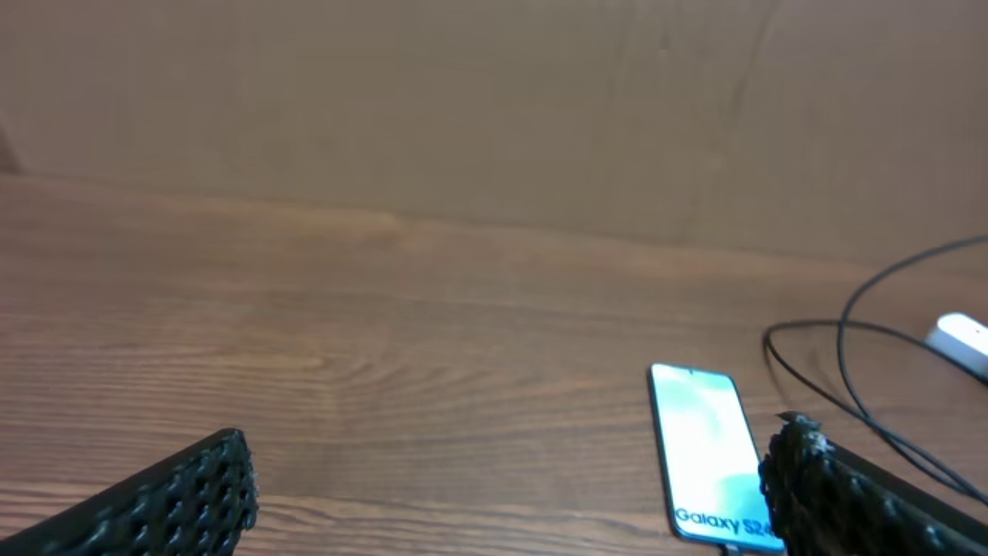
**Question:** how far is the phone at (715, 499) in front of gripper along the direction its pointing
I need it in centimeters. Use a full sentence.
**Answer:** The approach-axis offset between the TCP and the phone at (715, 499) is 17.5 cm.

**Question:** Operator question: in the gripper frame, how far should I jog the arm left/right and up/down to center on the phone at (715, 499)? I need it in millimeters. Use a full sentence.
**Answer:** The alignment correction needed for the phone at (715, 499) in gripper coordinates is 154 mm to the right and 219 mm down.

